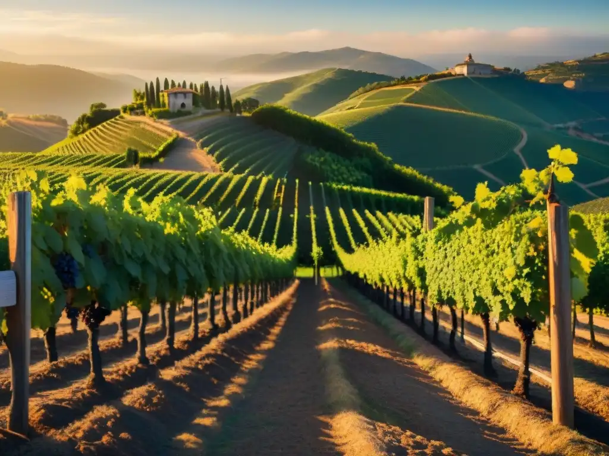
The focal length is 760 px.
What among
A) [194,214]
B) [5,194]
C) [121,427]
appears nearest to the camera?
[121,427]

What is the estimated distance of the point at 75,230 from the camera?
10.3m

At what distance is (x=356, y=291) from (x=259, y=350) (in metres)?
40.2

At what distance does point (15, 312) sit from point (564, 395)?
8130 millimetres

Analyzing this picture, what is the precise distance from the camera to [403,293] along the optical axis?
108 feet

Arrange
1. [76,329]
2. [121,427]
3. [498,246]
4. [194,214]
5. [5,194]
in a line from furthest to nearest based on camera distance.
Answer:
[76,329]
[194,214]
[498,246]
[5,194]
[121,427]

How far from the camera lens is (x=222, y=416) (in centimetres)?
1187

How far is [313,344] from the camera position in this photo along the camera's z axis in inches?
847

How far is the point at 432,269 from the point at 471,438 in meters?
10.6

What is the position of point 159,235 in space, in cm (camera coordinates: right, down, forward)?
(-277, 14, 1441)

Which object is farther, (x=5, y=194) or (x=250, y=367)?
(x=250, y=367)

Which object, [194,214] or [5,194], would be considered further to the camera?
[194,214]

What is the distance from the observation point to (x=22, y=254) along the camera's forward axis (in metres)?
8.74

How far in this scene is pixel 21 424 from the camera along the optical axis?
875 centimetres

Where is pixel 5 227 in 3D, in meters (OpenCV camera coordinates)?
(-4.03, -0.01, 10.19)

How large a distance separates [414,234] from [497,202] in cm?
1617

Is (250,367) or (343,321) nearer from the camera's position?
(250,367)

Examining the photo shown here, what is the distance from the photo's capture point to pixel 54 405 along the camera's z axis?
400 inches

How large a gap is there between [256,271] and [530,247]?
19415 mm

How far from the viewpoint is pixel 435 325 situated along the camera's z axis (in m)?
23.9

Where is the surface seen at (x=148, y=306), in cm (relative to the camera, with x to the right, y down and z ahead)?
(-280, 142, 1366)

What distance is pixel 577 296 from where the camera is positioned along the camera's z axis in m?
12.4

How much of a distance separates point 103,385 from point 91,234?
9.00 feet
